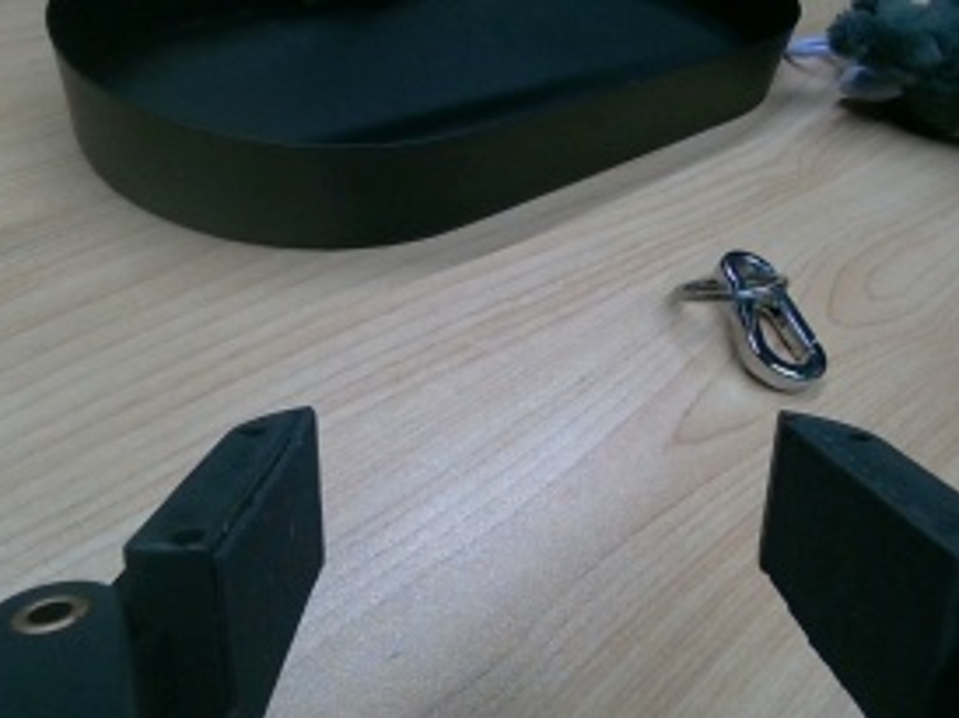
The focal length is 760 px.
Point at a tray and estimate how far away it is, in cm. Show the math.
Pixel: (299, 124)
Endpoints: (75, 124), (715, 124)
Apparent size = 715 - 75 = 640 px
Actual size ≈ 21.7 cm
Depth = focal length × actual size / apparent size = 760 × 21.7 / 640 = 25.8 cm
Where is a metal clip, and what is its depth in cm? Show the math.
Pixel: (747, 285)
Endpoints: (719, 272), (818, 381)
Apparent size = √((818 - 719)² + (381 - 272)²) = 147 px
Actual size ≈ 4.0 cm
Depth = focal length × actual size / apparent size = 760 × 4.0 / 147 = 20.7 cm
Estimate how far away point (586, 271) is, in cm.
21.7
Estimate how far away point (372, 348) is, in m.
0.18
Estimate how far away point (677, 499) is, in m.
0.17
